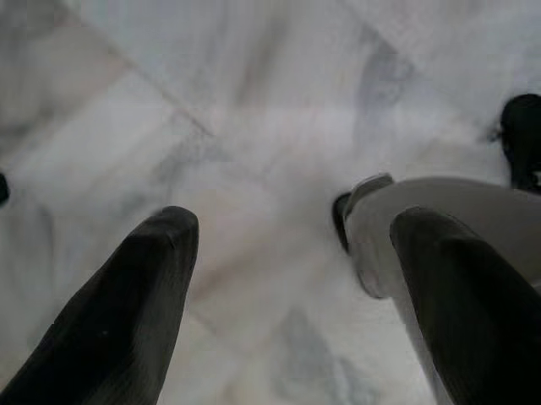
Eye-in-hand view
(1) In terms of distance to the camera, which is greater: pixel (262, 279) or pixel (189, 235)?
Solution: pixel (262, 279)
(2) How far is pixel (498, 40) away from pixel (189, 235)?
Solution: 26.2 inches
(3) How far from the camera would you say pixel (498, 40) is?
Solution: 21.9 inches
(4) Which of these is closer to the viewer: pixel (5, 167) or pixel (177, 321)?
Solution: pixel (177, 321)
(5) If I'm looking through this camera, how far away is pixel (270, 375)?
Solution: 25.4 inches
